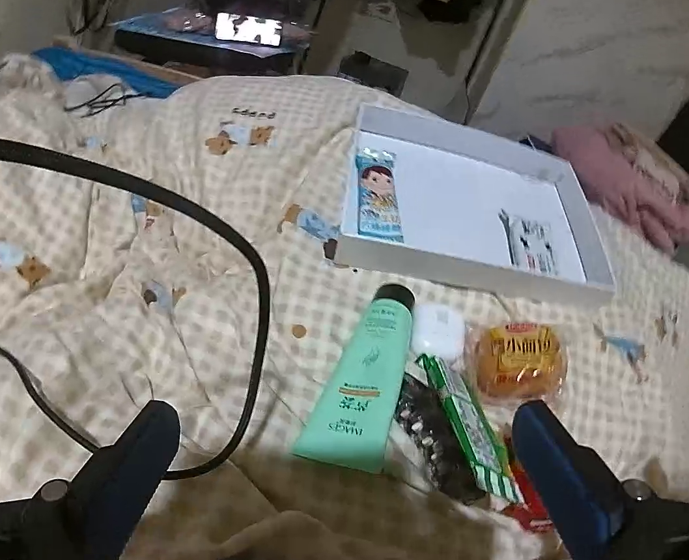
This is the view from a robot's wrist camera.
**Question:** Of the two, the small white packet near (531, 241) and the white earbud case near (437, 329), which one is farther back? Tell me briefly.
**Answer:** The farther one is the small white packet.

**Question:** Report the depth value at the green pack near (469, 424). (Unit: millimetres) Tell me briefly.
**Answer:** The depth is 199 millimeters.

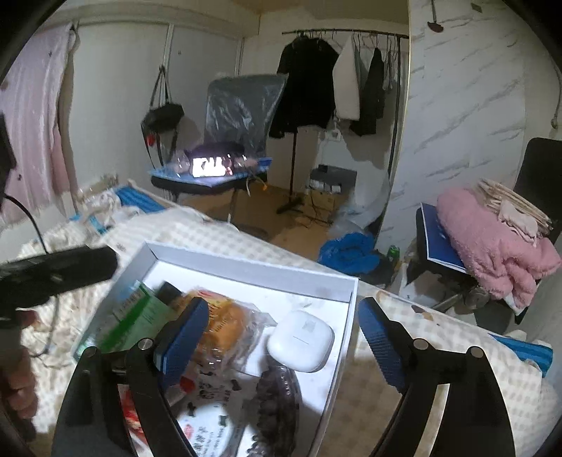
**Question:** Of the two, point (191, 258) and the clip near (278, 397), which one is farther back? Tell me briefly.
**Answer:** The farther one is point (191, 258).

**Question:** Report the depth value at point (252, 305). (Unit: millimetres) Tell me briefly.
**Answer:** The depth is 200 millimeters.

